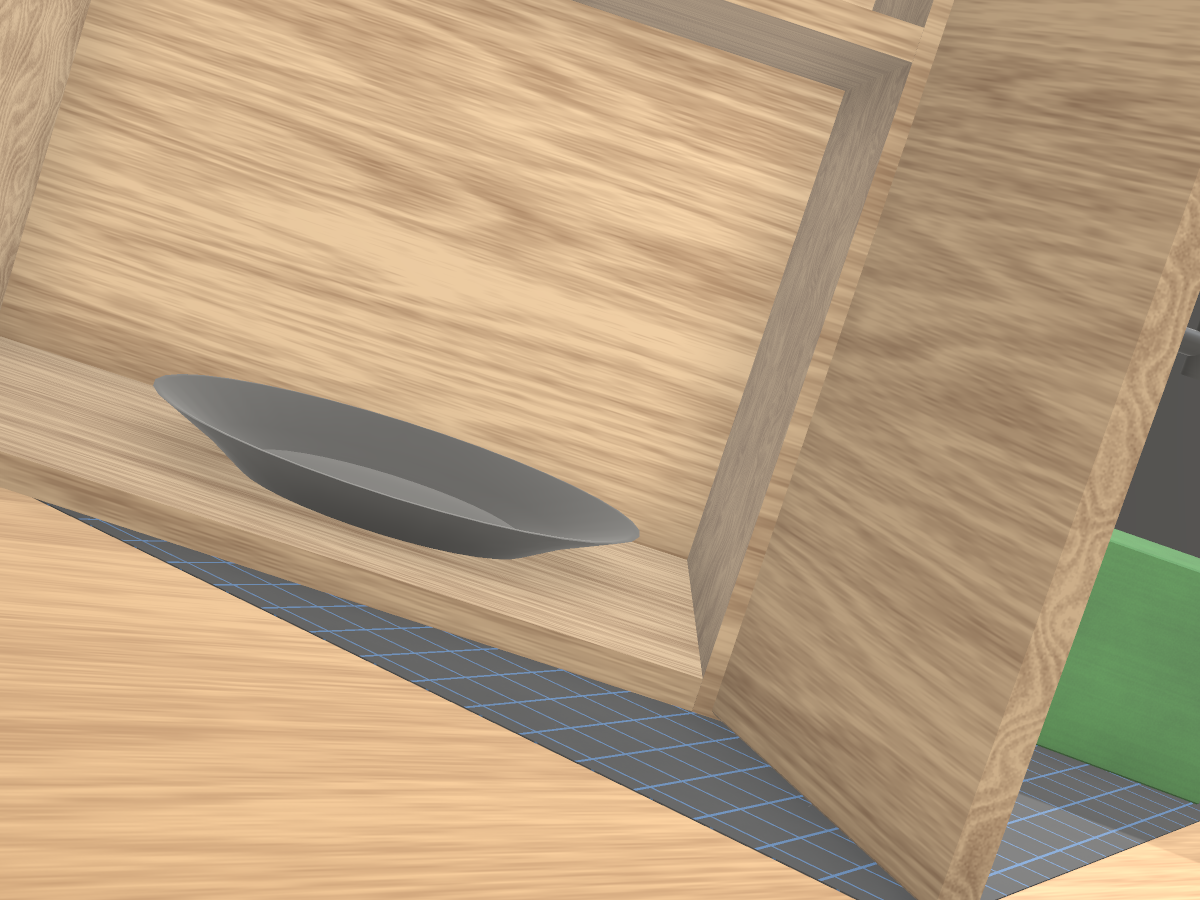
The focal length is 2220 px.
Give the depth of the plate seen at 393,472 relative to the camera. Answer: Depth: 1023 mm.
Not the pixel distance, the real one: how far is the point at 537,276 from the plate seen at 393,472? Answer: About 122 mm.
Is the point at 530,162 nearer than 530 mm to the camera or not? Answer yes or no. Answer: No
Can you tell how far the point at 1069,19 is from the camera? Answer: Looks like 715 mm.
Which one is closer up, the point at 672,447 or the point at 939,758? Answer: I'd say the point at 939,758.
